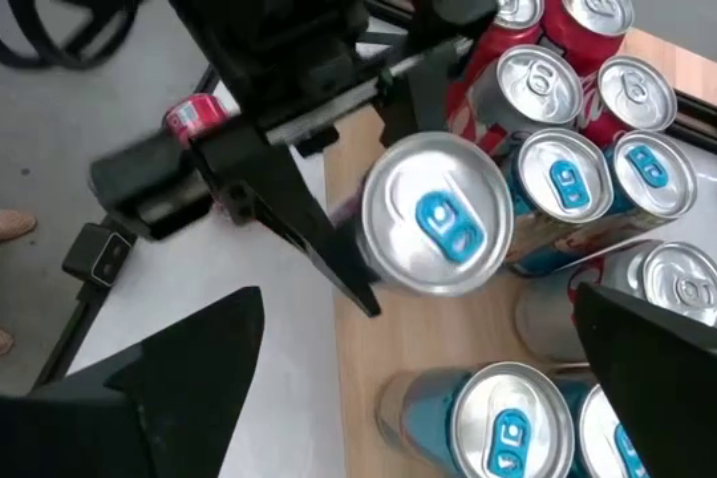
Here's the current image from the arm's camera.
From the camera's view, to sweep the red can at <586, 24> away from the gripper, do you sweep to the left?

no

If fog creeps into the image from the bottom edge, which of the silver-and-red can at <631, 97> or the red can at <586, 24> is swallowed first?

the silver-and-red can

